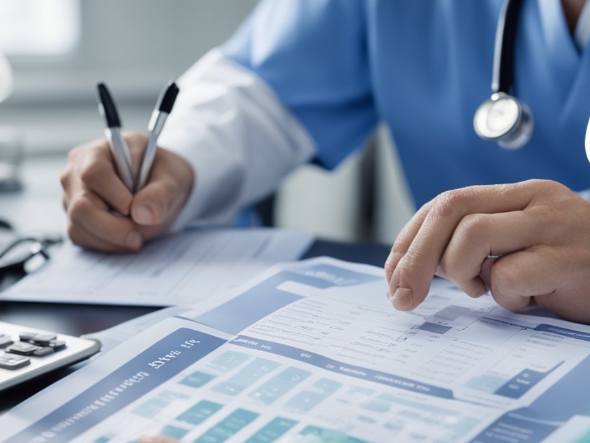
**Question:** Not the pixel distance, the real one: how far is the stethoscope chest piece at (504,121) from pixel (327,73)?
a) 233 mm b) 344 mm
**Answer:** a

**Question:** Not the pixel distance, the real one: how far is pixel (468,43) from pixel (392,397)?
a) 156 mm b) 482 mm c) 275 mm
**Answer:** b

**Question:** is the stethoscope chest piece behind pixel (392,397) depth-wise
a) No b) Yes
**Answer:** b

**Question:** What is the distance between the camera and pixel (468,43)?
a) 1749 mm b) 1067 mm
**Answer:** b

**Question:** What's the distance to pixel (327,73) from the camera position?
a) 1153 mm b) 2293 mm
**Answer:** a

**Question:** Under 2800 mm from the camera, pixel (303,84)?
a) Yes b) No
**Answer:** a

